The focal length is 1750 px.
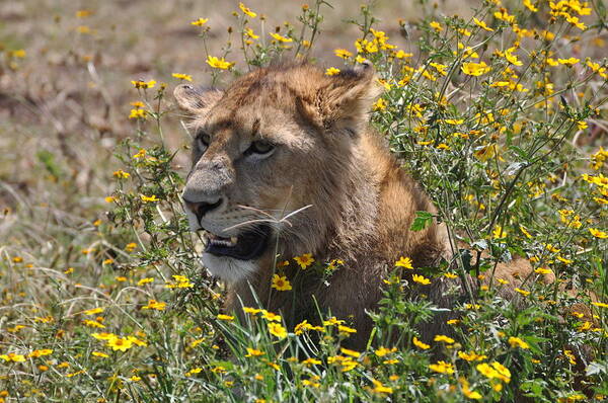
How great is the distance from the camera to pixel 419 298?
27.6 ft

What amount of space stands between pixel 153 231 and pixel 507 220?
1.84 meters

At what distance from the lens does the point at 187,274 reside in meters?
9.05

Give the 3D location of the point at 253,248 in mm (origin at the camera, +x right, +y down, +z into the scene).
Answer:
(-250, 234, 8687)

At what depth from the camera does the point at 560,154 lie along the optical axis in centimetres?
989

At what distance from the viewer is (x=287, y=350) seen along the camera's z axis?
28.4ft

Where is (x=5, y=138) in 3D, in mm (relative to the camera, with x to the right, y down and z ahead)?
(-3095, -657, 18109)

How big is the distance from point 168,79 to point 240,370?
1276 cm

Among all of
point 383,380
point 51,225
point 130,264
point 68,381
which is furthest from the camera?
point 51,225

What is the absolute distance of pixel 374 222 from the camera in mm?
8672

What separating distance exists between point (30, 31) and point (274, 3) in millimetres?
3374

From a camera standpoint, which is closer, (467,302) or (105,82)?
(467,302)

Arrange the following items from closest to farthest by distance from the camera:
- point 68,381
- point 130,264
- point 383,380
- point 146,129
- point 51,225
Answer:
point 383,380 < point 68,381 < point 130,264 < point 51,225 < point 146,129

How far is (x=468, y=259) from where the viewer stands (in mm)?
7805

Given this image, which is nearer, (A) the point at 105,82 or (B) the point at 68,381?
(B) the point at 68,381

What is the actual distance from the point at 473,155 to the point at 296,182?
0.89 m

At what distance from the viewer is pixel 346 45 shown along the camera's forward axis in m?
21.1

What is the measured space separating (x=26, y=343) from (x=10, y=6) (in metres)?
15.9

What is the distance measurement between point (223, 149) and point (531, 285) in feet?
5.45

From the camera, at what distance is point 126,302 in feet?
34.1

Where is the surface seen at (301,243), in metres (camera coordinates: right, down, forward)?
(-0.01, 0.21, 8.62)

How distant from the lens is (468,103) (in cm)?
1055

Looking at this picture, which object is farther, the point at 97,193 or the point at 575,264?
the point at 97,193
